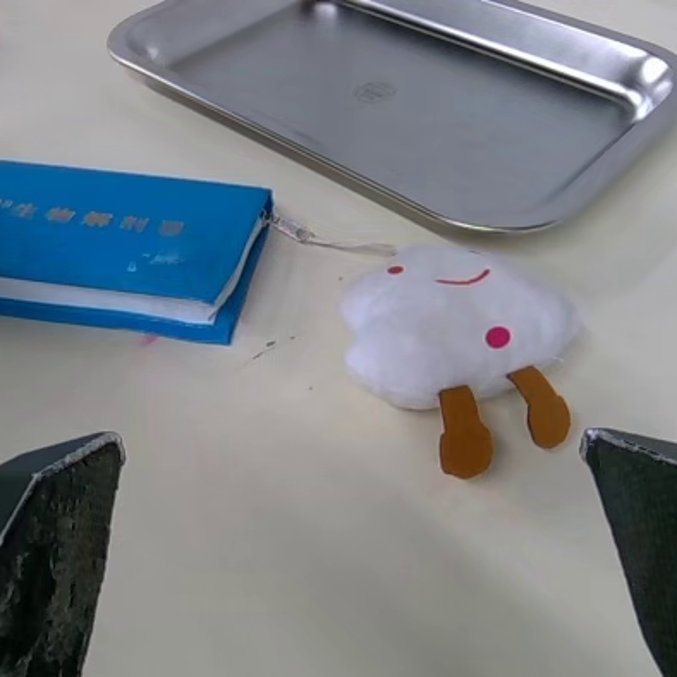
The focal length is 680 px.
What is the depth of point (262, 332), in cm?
27.6
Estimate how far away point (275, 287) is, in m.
0.293
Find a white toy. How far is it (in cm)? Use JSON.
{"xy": [457, 332], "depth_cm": 24.0}
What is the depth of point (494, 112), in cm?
38.2
